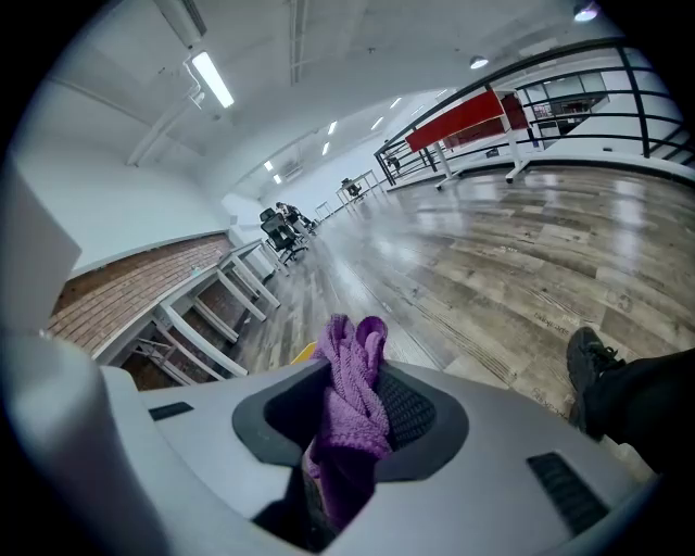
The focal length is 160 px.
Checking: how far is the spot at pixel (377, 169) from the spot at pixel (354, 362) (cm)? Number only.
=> 590.6
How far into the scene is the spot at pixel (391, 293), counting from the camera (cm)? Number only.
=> 84.8
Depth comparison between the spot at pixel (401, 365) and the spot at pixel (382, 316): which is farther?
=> spot at pixel (382, 316)
